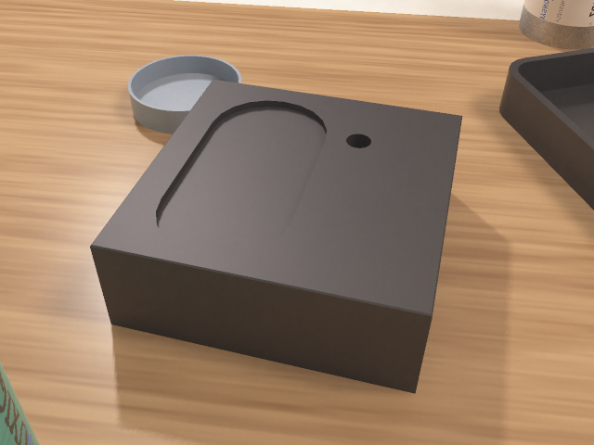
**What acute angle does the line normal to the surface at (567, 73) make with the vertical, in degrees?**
90°

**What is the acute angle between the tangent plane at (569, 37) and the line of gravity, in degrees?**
0°

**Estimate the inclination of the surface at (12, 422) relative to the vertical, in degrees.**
0°

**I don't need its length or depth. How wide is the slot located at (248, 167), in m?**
0.047 m

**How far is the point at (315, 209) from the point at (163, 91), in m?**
0.166 m

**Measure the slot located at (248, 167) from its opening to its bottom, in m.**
0.003 m

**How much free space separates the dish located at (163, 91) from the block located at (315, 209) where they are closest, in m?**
0.018 m

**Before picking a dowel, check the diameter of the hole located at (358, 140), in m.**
0.010 m

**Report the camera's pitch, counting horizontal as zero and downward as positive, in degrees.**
41°

